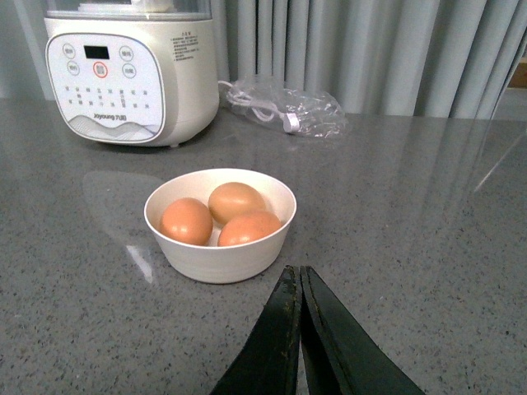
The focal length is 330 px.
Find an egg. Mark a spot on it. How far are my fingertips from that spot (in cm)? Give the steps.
Where the fingertips would meet: at (290, 275), depth: about 10.0 cm
Egg: at (187, 218), depth: about 25.0 cm
Forward = object depth - fingertip depth = 25.0 - 10.0 = 15.0 cm
Right of the fingertips: about -6.6 cm
Down from the fingertips: about -0.9 cm
Distance = sqrt(forward^2 + right^2 + down^2) = sqrt(15.0^2 + (-6.6)^2 + (-0.9)^2) = 16.4 cm
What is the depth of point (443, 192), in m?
0.380
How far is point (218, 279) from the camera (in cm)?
23.6
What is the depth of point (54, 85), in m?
0.411
